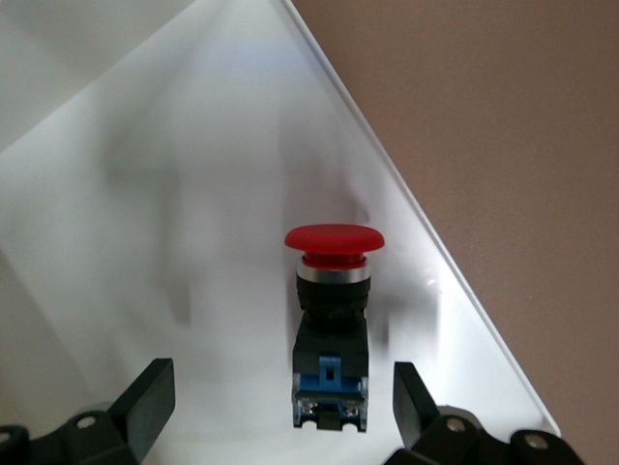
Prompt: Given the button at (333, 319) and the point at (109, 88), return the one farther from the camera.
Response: point at (109, 88)

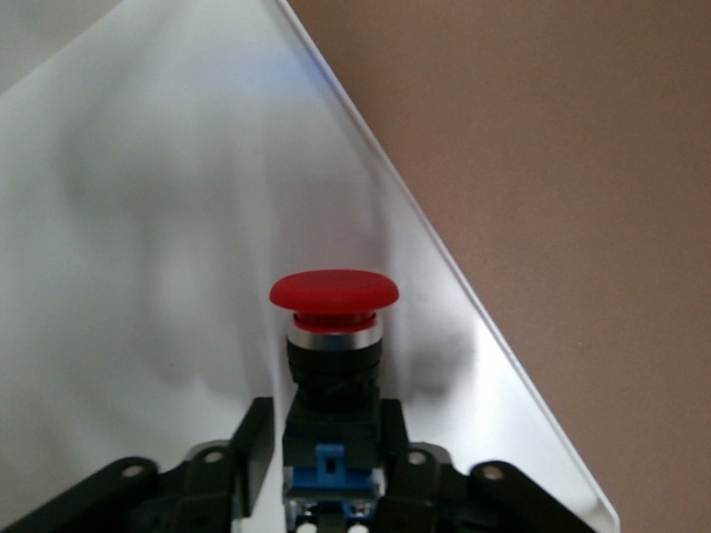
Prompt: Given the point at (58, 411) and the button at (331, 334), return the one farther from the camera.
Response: point at (58, 411)

